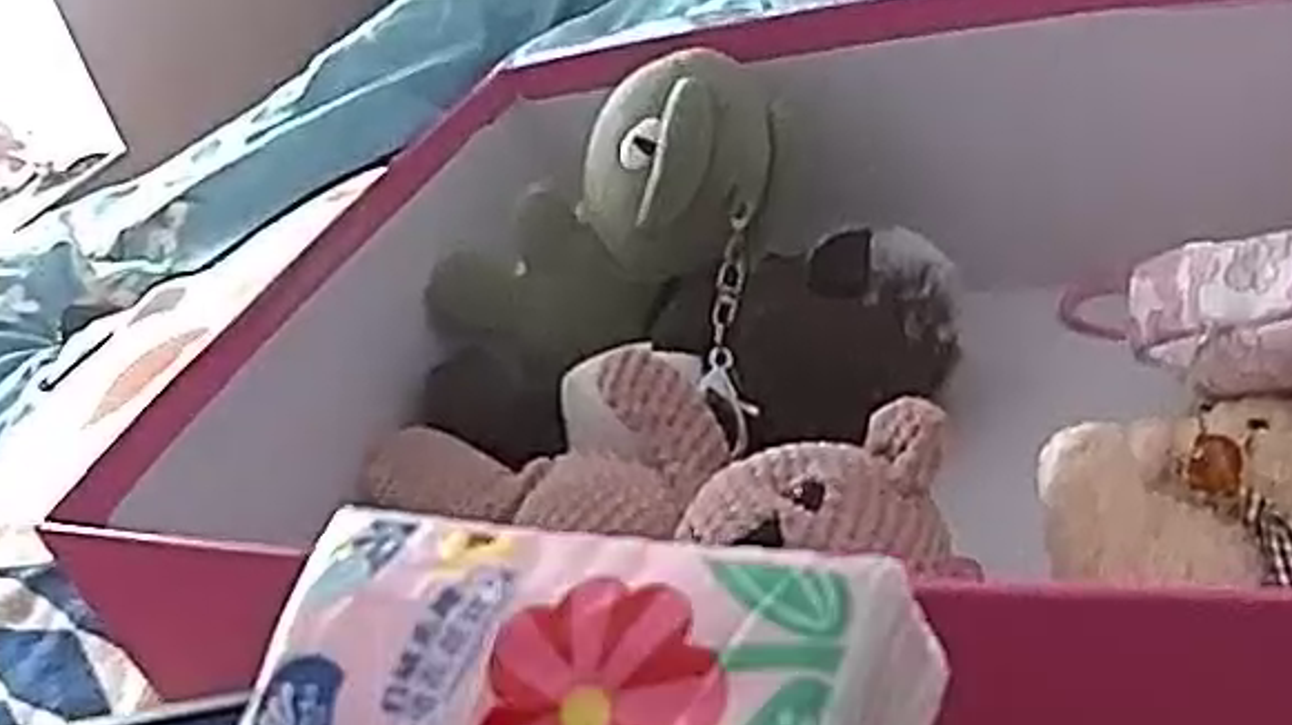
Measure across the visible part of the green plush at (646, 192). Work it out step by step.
Real span ≈ 11.2 cm
Opposite edges: (496, 346), (753, 85)
Apparent span = √((753 - 496)² + (346 - 85)²) = 366 px
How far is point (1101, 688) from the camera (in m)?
0.181
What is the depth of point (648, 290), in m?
0.405
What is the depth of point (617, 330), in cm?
40.8
